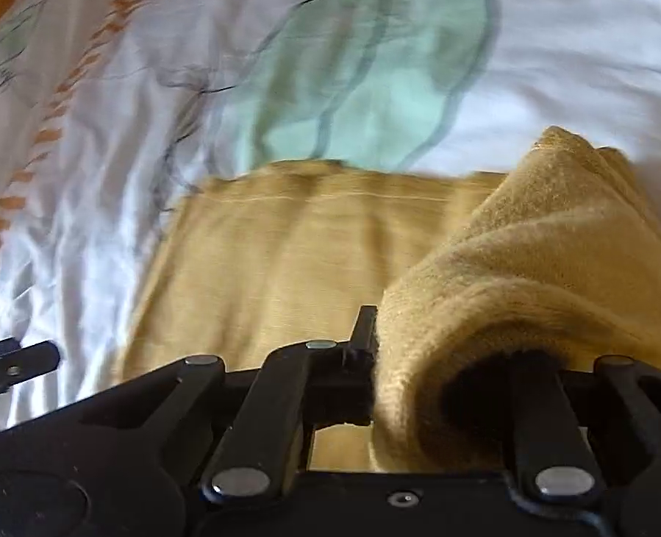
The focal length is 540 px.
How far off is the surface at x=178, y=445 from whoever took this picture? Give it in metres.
0.073 m
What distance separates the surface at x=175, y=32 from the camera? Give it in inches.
21.9 in
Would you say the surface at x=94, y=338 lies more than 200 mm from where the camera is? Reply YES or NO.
YES
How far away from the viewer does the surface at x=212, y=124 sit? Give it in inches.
17.6 in
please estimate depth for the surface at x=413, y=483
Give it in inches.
2.4 in
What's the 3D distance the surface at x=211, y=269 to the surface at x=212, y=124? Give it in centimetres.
15.9 cm
